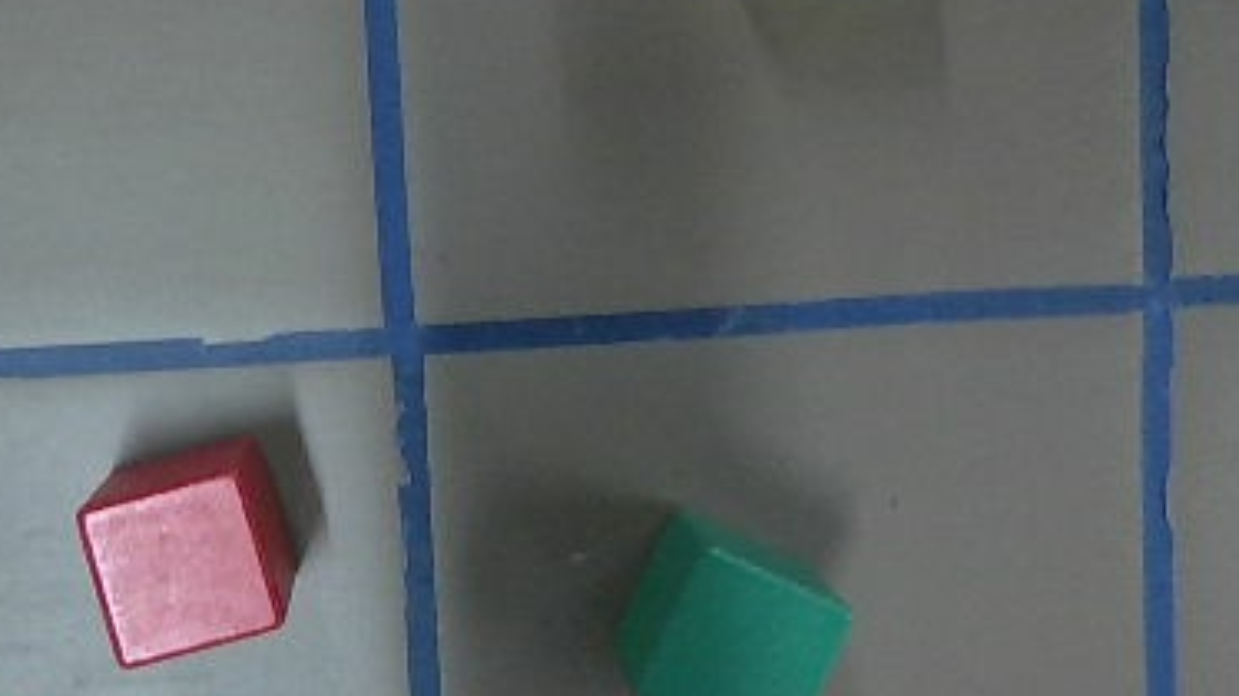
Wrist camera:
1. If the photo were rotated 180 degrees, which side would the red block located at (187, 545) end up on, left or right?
right
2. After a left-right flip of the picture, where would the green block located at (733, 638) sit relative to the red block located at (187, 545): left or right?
left
